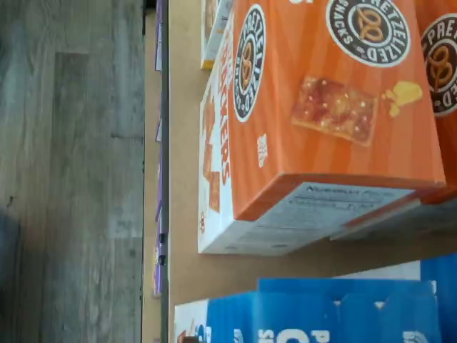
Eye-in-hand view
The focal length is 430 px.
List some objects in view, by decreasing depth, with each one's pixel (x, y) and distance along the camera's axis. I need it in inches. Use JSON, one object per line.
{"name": "white and yellow box", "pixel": [216, 13], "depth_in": 13.4}
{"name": "orange cracker box", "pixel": [437, 19], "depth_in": 10.0}
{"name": "orange cracker box", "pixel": [317, 118], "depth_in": 6.6}
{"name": "blue snack box", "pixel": [314, 316], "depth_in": 5.6}

